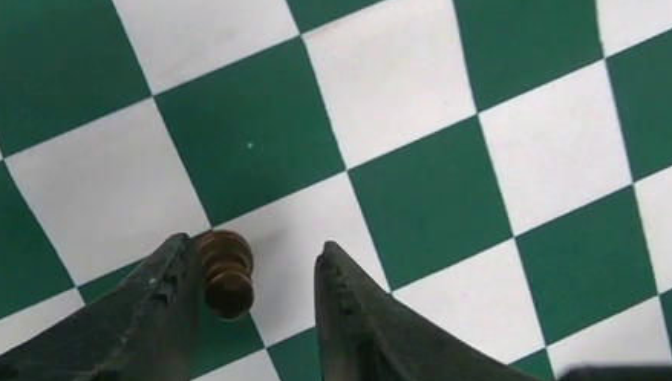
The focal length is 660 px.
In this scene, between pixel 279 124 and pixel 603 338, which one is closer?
pixel 279 124

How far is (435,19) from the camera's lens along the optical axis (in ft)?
0.534

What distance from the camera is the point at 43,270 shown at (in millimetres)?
156

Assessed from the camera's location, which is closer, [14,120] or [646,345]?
[14,120]

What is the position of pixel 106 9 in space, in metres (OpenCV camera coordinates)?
(-0.052, -0.041, 0.144)

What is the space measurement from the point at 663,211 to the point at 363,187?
0.293 feet

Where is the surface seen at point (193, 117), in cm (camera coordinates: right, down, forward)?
(-3.4, -1.8, 15.5)

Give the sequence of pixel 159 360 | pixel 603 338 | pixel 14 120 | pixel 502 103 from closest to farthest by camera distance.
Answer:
pixel 159 360 → pixel 14 120 → pixel 502 103 → pixel 603 338

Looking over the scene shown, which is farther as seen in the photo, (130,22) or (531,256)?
(531,256)

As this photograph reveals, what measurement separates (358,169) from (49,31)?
0.081 meters

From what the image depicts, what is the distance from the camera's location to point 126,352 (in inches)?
3.19

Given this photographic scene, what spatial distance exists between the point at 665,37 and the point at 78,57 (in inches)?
5.88

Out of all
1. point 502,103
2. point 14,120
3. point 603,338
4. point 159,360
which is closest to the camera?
point 159,360

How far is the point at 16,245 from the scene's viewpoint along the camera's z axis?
153 millimetres

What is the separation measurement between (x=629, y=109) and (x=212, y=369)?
0.131m

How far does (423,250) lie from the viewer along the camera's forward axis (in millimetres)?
181

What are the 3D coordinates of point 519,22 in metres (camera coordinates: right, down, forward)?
(0.045, -0.042, 0.169)

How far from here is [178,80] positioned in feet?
0.498

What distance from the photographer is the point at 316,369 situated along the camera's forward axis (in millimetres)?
183

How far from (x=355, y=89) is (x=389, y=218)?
1.41 inches

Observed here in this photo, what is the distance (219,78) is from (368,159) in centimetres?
4.3

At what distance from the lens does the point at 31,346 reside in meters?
0.082

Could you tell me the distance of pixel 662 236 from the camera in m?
0.200
